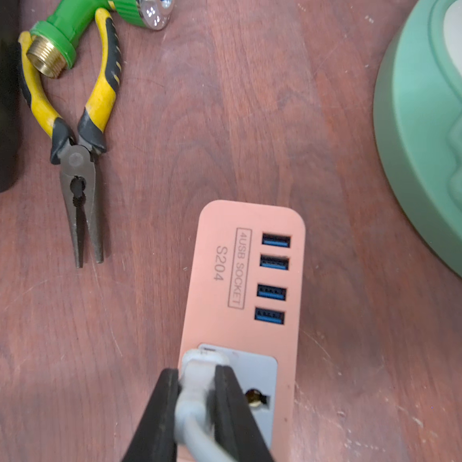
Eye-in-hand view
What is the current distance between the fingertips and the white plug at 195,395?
Around 0.7 in to the white plug at 195,395.
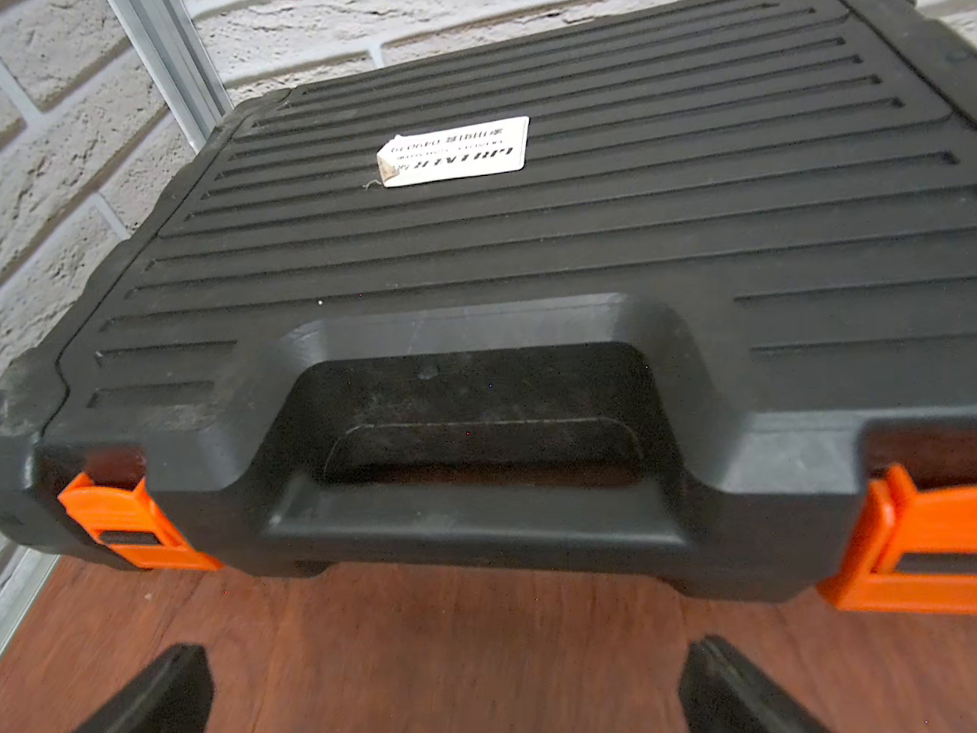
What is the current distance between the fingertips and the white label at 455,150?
Around 7.0 in to the white label at 455,150.
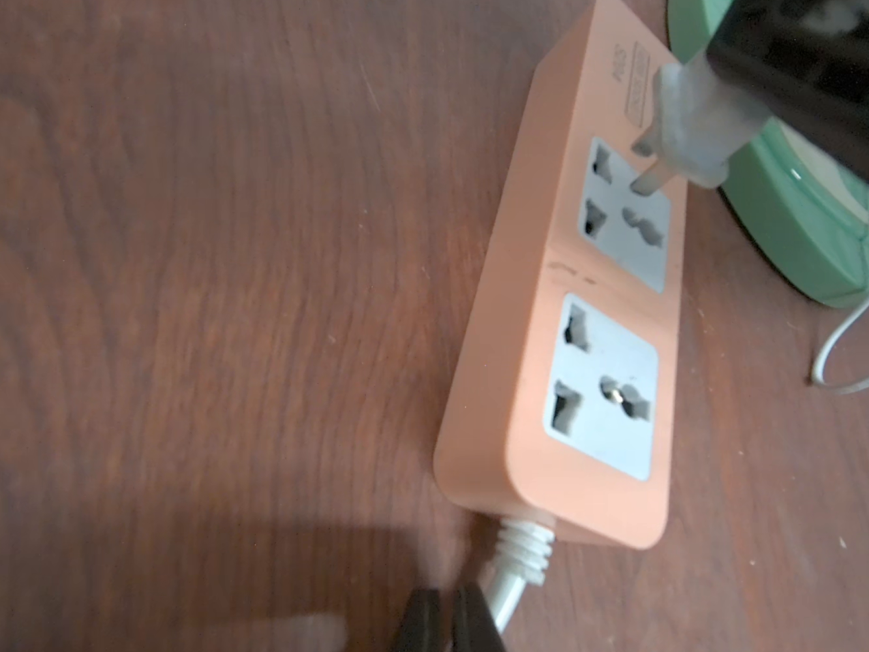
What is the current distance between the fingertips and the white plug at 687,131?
Around 4.3 in to the white plug at 687,131.
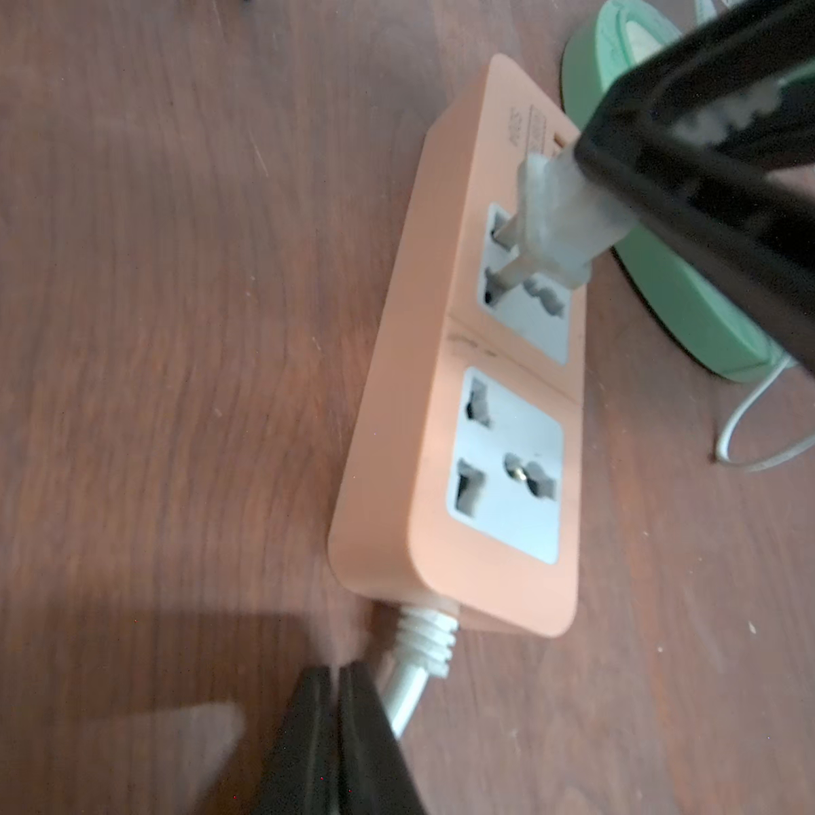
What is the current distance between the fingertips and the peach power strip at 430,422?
Around 2.0 in to the peach power strip at 430,422.
